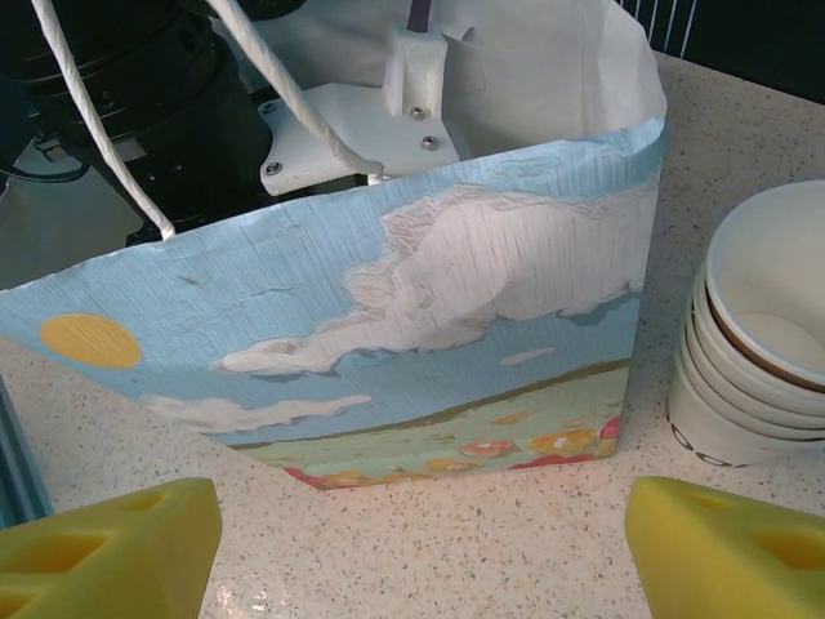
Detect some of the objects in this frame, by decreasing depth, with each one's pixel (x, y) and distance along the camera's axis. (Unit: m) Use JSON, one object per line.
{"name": "white paper cup", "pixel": [695, 426], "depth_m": 0.266}
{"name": "white paper cup", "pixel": [766, 261], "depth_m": 0.228}
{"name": "white paper cup", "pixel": [741, 409], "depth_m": 0.211}
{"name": "white paper cup", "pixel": [802, 408], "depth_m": 0.186}
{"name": "painted paper gift bag", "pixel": [472, 306], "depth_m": 0.154}

